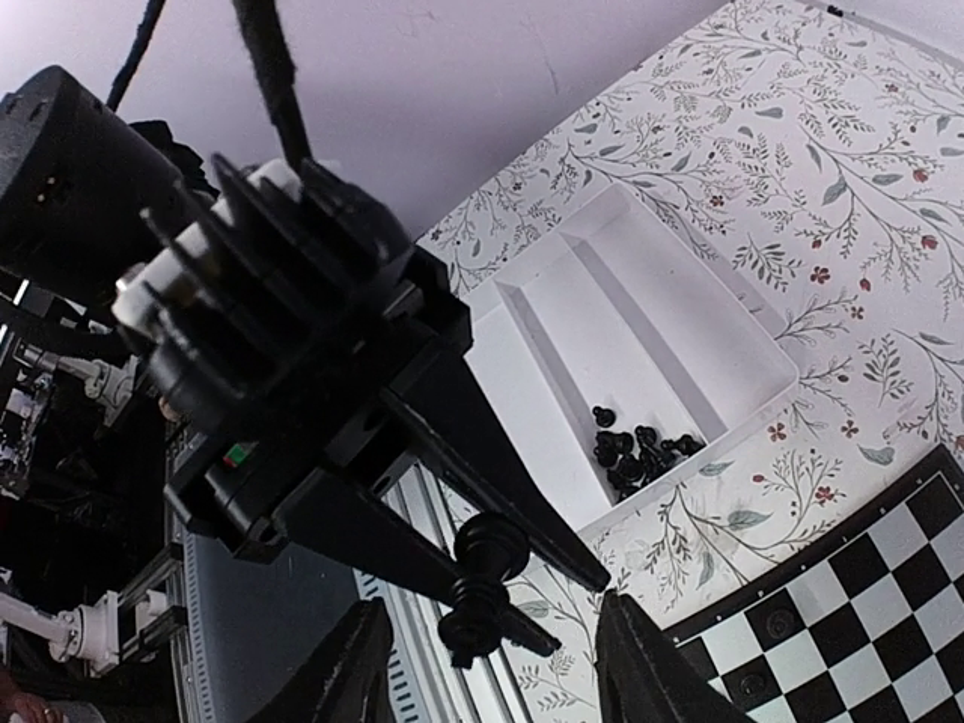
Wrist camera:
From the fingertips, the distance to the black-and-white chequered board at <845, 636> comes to 28.0 cm.
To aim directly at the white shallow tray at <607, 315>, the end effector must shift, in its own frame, down.
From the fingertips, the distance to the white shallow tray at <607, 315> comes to 38.2 cm.
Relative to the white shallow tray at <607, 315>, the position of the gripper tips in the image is lower.
